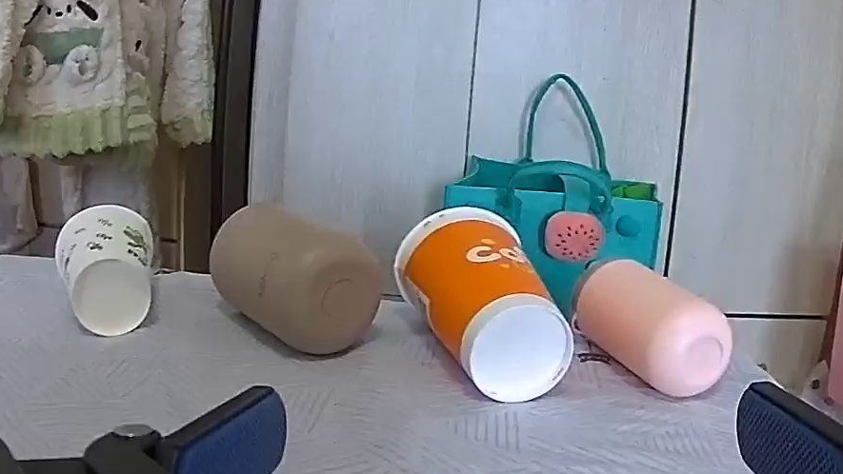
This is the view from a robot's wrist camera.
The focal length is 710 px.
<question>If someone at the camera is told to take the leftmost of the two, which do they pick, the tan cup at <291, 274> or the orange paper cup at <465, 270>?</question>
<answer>The tan cup.</answer>
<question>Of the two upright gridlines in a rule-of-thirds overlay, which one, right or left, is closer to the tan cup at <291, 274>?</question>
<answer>Left.</answer>
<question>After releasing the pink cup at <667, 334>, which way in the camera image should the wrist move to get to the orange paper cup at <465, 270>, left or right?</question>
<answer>Left.</answer>
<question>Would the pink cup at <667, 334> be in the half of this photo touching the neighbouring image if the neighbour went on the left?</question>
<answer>No.</answer>
